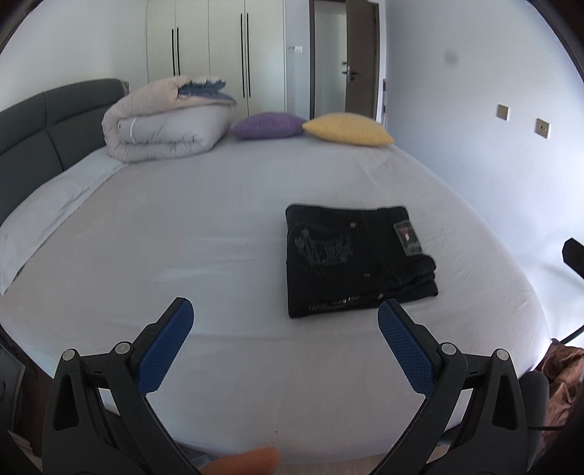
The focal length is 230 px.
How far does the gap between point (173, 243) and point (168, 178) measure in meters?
0.405

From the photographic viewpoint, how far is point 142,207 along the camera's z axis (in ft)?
1.775

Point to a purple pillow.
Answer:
[268, 126]

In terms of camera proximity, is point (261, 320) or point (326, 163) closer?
point (261, 320)

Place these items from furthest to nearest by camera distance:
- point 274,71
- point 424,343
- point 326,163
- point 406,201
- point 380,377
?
point 274,71 → point 326,163 → point 406,201 → point 380,377 → point 424,343

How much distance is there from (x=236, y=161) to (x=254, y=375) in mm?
713

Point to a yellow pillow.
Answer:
[349,129]

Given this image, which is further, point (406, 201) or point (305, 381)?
point (406, 201)

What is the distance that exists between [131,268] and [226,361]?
280 millimetres

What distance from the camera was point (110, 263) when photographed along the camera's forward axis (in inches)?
14.47

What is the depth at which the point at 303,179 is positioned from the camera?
60.9 centimetres

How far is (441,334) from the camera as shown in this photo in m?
0.228

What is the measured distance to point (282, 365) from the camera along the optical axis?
0.233 m

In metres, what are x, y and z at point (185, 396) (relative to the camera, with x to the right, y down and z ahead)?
(-0.118, 0.180, 0.192)

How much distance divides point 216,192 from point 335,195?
1.025 ft

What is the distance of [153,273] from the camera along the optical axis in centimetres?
34.6

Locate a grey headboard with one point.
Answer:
(40, 128)

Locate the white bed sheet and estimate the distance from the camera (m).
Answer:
(219,238), 0.418 m

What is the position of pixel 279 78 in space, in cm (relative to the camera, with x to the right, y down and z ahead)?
(-11.0, -191.1, 213.9)

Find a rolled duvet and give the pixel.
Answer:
[164,121]

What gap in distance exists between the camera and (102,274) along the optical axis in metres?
0.342

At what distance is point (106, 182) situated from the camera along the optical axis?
780 millimetres
